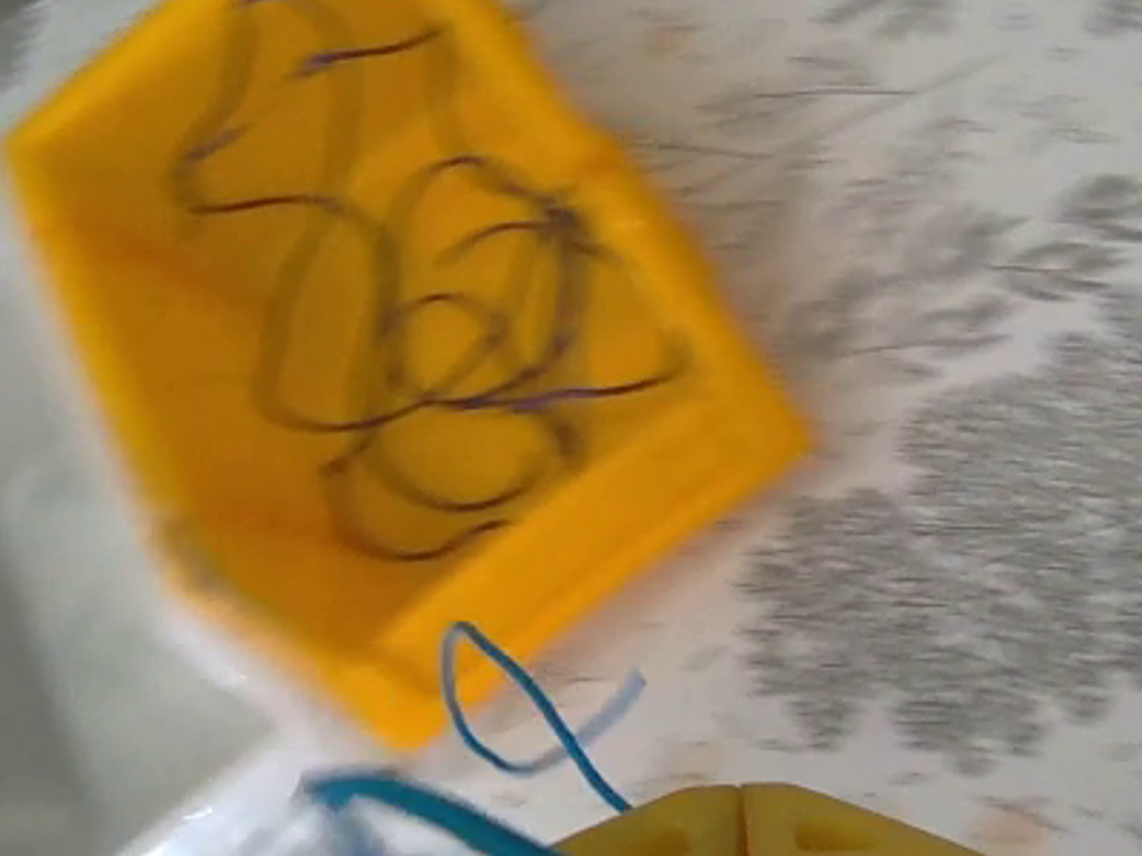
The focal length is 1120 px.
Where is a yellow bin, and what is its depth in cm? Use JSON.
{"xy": [419, 370], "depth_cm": 30.8}
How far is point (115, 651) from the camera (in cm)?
32.5
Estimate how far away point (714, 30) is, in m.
0.31
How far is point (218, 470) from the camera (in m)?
0.25
